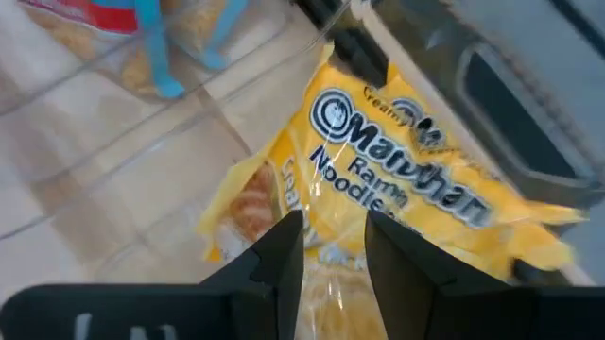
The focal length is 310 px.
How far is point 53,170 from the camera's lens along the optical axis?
0.20m

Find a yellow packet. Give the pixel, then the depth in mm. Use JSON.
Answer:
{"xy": [397, 189], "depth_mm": 137}

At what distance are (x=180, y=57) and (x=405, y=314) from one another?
223 mm

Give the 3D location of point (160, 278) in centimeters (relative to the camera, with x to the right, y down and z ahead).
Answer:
(-9.6, 6.8, 19.6)

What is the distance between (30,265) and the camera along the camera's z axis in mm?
191

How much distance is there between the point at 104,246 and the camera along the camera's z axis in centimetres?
19.7

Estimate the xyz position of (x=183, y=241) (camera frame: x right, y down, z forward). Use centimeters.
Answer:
(-8.2, 4.5, 20.1)

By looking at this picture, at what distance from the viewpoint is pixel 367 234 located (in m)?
0.11

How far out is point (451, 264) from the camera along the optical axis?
0.07 meters

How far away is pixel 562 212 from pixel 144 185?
236mm

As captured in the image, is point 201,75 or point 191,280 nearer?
point 191,280

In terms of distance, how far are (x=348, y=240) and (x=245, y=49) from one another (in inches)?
6.58

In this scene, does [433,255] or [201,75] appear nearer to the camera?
[433,255]

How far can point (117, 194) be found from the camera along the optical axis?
203 millimetres

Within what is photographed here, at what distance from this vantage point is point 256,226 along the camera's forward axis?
0.445 ft

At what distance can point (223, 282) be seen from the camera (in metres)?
0.06

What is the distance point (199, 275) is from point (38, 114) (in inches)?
6.17

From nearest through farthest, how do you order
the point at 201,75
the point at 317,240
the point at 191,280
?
1. the point at 317,240
2. the point at 191,280
3. the point at 201,75
